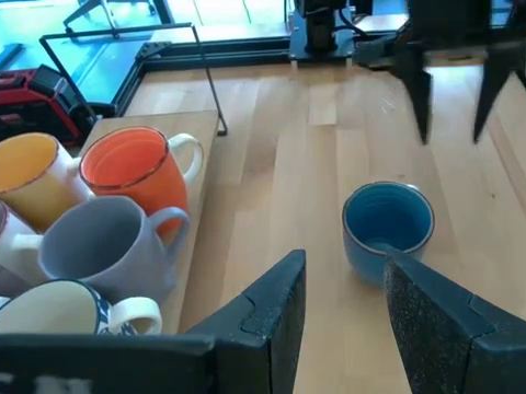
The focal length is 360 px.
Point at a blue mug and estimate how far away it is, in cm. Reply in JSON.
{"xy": [387, 211], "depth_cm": 39.0}
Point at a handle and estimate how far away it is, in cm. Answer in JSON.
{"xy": [136, 308], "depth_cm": 26.2}
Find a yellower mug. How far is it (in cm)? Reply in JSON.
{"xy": [24, 173], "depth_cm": 37.4}
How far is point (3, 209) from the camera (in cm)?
31.9
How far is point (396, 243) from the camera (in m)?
0.41
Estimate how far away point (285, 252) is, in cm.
44.3
